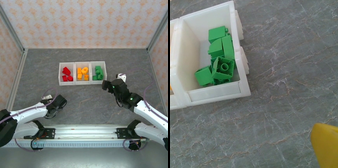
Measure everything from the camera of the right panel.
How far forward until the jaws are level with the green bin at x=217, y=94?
149 millimeters.
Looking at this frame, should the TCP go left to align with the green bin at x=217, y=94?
Yes.
